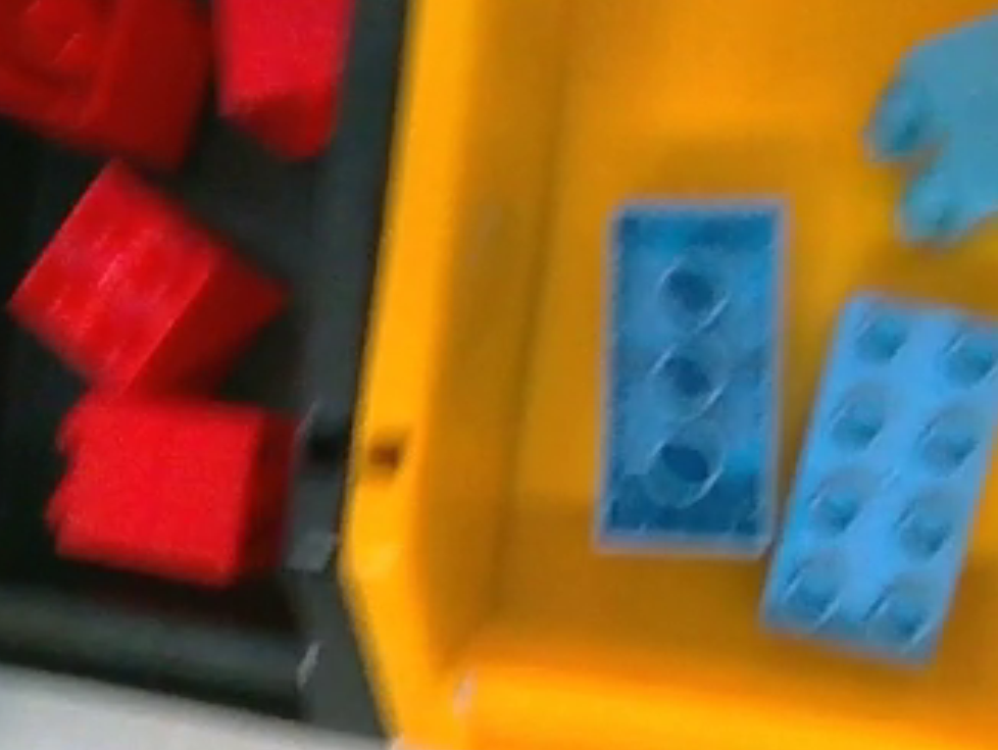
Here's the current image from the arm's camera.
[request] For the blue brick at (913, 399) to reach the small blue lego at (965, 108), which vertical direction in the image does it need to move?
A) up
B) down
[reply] A) up
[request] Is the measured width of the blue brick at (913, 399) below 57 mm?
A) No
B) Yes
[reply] B) Yes
